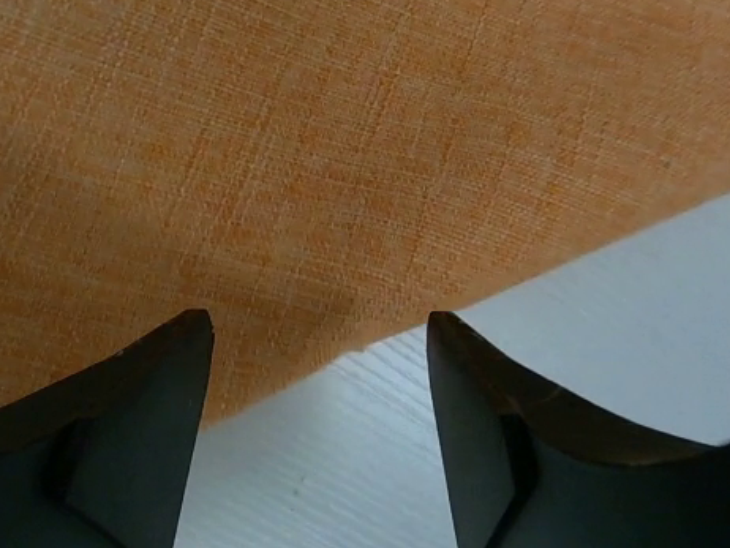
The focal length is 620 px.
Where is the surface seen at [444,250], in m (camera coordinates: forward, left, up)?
(0.208, -0.027, 0.008)

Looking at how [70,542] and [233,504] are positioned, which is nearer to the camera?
[70,542]

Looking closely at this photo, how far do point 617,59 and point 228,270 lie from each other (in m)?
0.156

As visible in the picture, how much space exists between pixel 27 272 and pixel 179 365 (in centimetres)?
8.5

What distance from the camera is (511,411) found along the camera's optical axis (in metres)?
0.087

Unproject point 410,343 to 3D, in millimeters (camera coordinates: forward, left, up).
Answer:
(214, -15, -24)

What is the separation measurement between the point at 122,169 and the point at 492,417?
0.140 meters

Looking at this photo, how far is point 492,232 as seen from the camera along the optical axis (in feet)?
0.698

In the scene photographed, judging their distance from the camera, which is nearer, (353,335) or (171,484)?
(171,484)

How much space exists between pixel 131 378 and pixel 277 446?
0.362 ft

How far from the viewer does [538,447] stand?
0.072 metres

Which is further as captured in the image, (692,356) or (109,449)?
(692,356)

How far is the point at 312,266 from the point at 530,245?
0.079m

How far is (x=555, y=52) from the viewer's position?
0.216 m

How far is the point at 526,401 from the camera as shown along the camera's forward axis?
90mm

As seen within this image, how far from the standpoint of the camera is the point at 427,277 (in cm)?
20.7

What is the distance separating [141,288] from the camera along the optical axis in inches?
7.29

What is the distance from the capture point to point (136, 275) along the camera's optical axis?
0.606 ft

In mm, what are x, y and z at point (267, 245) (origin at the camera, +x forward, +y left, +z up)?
(195, 31, 9)

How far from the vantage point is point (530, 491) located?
0.244ft

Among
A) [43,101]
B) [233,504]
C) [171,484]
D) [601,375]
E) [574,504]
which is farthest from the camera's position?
[601,375]

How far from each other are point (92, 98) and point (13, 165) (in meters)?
0.030

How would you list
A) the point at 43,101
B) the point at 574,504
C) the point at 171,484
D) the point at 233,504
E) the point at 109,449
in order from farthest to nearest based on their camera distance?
the point at 233,504
the point at 43,101
the point at 171,484
the point at 109,449
the point at 574,504
